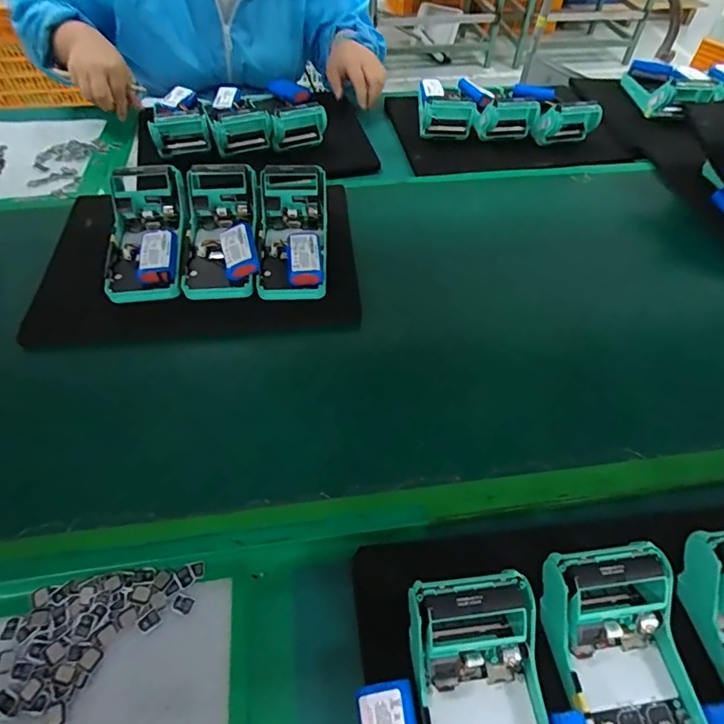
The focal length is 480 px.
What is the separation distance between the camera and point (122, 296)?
49.1cm

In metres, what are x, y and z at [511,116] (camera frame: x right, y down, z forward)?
(0.229, -0.377, 0.736)

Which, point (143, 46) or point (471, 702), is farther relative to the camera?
point (143, 46)

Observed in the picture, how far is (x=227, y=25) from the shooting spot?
820 mm

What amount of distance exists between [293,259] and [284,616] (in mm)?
333

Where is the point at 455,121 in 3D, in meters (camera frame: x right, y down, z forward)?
(0.147, -0.378, 0.753)

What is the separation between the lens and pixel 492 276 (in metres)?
0.549

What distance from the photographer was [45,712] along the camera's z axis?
12.19 inches

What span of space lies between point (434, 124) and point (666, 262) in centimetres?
39.4

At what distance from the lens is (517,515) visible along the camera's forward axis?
0.397 meters

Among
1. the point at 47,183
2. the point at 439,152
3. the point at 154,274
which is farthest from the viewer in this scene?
the point at 439,152

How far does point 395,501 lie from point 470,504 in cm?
6.2

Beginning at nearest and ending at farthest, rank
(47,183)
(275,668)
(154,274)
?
1. (275,668)
2. (154,274)
3. (47,183)

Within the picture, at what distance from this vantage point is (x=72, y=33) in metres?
0.663

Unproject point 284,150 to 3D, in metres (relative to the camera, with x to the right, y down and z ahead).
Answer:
(-0.117, -0.322, 0.728)

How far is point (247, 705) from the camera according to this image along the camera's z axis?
0.318 meters

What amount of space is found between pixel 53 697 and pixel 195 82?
3.208 ft

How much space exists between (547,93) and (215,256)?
618 mm

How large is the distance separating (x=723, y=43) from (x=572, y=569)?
2.018 m

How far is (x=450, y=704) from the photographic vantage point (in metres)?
0.305

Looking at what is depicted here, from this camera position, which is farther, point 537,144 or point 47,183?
point 537,144

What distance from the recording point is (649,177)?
70.5cm

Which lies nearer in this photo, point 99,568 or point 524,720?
point 524,720
